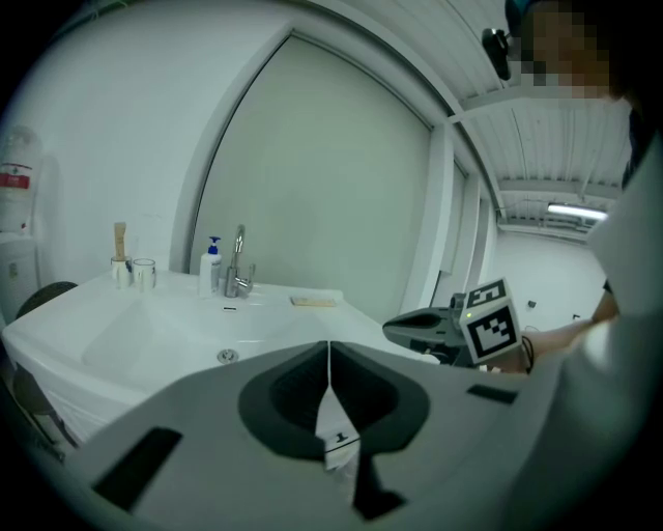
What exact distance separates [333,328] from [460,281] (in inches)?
80.44

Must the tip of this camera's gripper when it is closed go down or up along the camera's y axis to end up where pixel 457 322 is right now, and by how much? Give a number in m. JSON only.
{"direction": "down", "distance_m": 0.021}

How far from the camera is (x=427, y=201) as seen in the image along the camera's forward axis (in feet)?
4.039

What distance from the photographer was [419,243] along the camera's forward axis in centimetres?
127.1

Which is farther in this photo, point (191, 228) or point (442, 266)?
point (442, 266)

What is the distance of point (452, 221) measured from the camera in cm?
158.9

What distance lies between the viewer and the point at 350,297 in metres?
1.009

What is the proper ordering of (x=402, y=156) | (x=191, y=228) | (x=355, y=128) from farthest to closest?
(x=402, y=156), (x=355, y=128), (x=191, y=228)

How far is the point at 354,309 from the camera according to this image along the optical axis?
69.6cm

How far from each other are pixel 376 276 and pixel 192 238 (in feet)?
3.589

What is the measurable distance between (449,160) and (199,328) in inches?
82.59

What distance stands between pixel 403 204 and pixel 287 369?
130.1cm

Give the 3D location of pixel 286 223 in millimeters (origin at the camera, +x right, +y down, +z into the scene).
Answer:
(-217, -206, 732)

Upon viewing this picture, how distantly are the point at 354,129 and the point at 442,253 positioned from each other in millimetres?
1227

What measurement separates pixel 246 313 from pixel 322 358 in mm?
486

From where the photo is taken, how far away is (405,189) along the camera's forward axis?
109.1cm

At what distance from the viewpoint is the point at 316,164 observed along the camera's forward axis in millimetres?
738

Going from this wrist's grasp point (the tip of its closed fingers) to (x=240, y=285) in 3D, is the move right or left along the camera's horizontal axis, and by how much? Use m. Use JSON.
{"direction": "left", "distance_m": 0.309}

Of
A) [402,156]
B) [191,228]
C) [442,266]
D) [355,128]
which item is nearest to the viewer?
[191,228]

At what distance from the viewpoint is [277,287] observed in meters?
0.636

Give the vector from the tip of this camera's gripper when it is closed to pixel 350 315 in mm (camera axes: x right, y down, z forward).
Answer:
(73, 153, 515)

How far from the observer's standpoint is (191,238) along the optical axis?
53.8 centimetres

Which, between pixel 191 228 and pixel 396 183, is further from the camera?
pixel 396 183

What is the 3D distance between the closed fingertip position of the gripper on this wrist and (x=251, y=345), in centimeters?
49.8

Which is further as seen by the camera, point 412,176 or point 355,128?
point 412,176

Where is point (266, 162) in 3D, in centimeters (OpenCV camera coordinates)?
(-30.1, -48.6, 62.5)

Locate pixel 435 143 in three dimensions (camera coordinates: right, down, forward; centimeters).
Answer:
(104.2, -122.0, 114.9)
